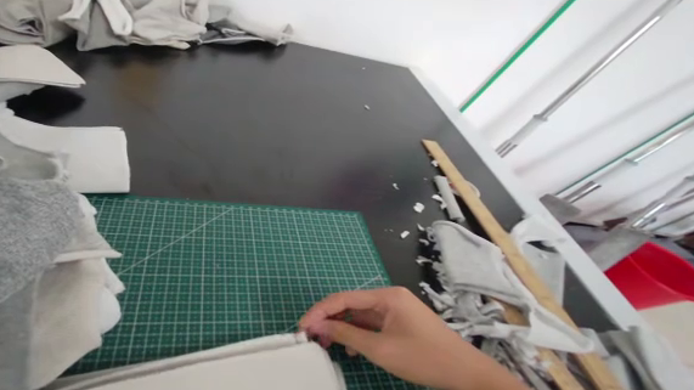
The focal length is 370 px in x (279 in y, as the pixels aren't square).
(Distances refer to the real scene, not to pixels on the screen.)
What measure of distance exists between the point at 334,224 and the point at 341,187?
24.35 inches

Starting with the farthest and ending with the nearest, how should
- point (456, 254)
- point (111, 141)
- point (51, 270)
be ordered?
point (456, 254) > point (111, 141) > point (51, 270)

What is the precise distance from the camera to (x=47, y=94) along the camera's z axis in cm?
45.0

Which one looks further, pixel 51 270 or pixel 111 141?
pixel 111 141

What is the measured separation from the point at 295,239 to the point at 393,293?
14.0 centimetres

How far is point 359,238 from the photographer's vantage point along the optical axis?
45.1 centimetres

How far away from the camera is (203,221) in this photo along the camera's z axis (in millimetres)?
375

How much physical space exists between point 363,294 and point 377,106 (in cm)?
81.2

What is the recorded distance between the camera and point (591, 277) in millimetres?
578

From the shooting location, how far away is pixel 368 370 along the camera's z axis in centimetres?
33.4

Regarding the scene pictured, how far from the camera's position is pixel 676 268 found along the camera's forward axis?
183.5cm

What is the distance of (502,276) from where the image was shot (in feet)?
1.57

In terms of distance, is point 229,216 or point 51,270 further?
point 229,216

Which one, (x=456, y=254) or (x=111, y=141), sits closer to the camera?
(x=111, y=141)

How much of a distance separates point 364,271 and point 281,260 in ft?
0.30

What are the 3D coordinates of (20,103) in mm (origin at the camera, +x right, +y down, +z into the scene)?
(-456, -167, 431)

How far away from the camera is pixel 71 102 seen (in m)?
0.47

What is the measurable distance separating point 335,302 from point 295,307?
61 millimetres

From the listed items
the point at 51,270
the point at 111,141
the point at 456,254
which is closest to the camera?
the point at 51,270

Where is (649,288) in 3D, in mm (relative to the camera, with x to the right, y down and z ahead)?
(1164, 473, 1824)

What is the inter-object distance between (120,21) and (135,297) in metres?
0.64

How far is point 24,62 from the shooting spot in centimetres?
41.3

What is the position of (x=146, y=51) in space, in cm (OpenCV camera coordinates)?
(-39.3, -37.6, 64.5)
